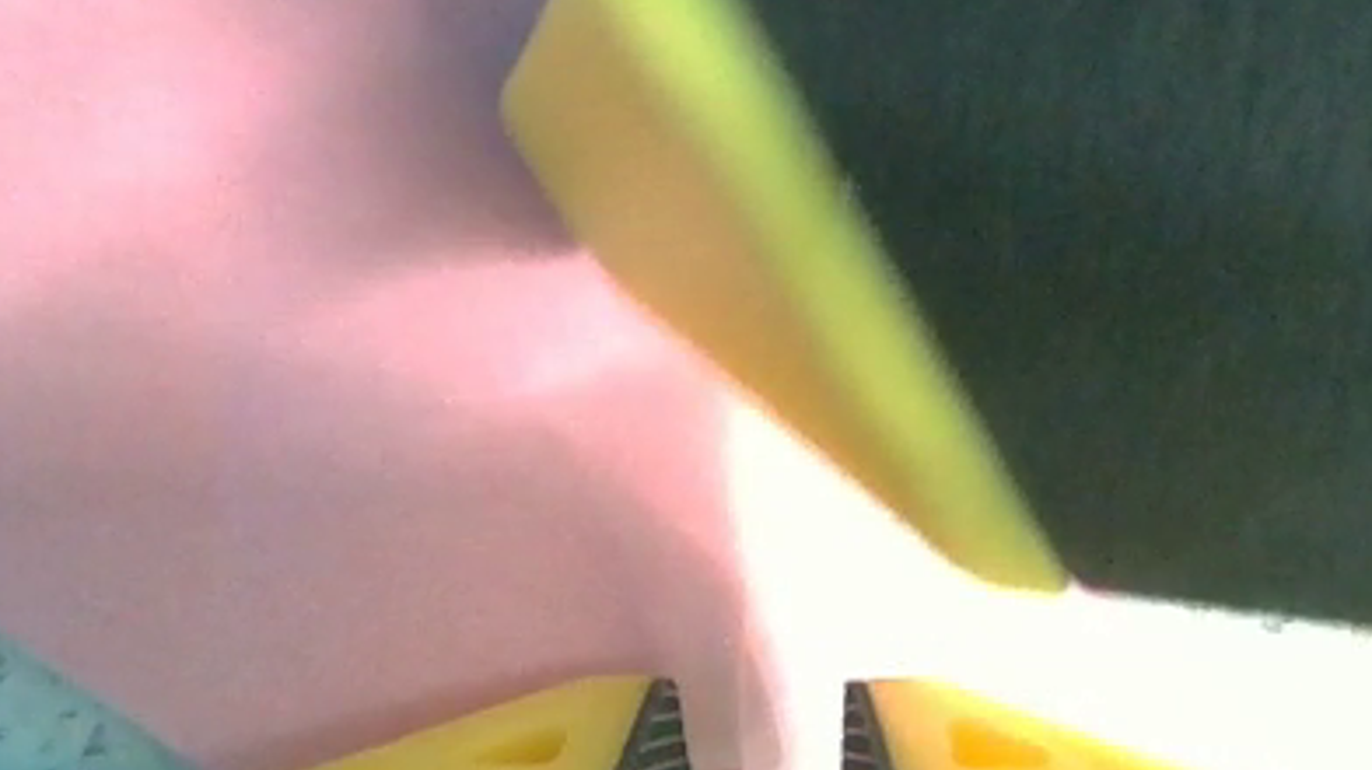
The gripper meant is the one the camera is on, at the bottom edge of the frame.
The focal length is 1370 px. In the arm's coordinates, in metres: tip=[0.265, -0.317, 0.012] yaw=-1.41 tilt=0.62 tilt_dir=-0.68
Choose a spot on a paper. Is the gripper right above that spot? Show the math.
Paper: pixel (145, 211)
Where the gripper would land: (734, 724)
Gap right in the picture ≈ -0.037 m
Gap up in the picture ≈ 0.037 m
Picture right, in the arm's axes = (cos(yaw), sin(yaw)) = (cos(-1.41), sin(-1.41)) = (0.160, -0.987)
Picture up, in the arm's axes = (-sin(yaw), cos(yaw)) = (0.987, 0.160)
Move = gap right · picture right + gap up · picture up = -0.037 · (0.160, -0.987) + 0.037 · (0.987, 0.160) = (0.031, 0.042) m
New position = tip + move = (0.265, -0.317) + (0.031, 0.042) = (0.296, -0.275) m
Length of the move = √(0.031² + 0.042²) = 0.052 m
Lined up (within 0.02 m)? 0.052 ≥ 0.02, so no
